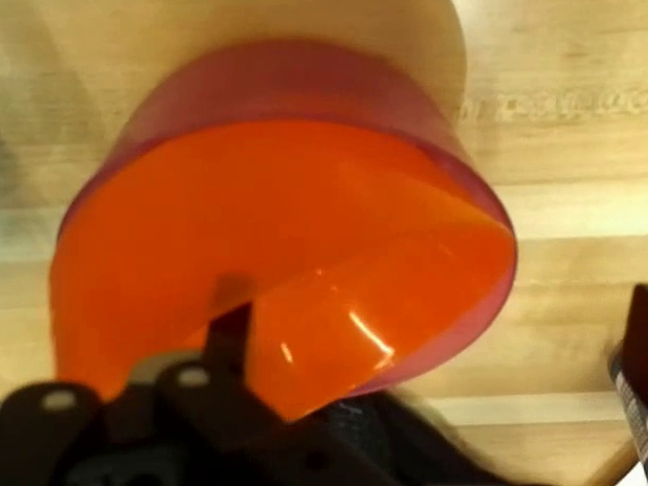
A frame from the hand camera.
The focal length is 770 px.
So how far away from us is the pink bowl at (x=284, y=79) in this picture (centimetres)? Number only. 17.1
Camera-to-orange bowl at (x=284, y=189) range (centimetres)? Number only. 14.0
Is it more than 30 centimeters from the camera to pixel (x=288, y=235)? no
